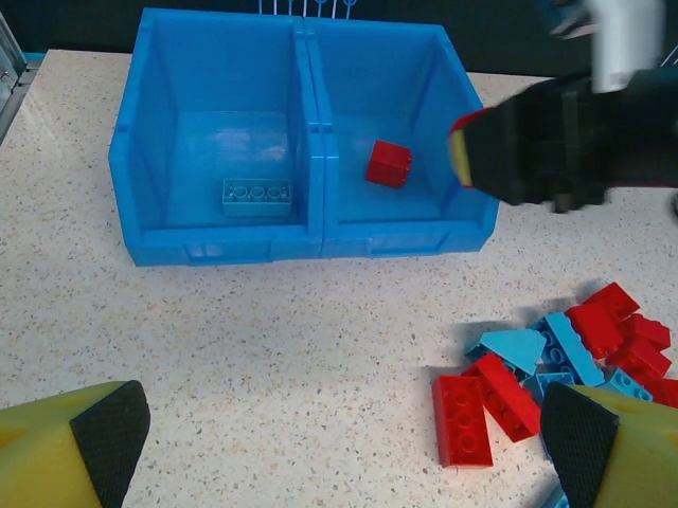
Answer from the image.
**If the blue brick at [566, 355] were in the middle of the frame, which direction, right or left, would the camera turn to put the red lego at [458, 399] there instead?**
left

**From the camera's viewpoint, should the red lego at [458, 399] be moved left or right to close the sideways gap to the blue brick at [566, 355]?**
right

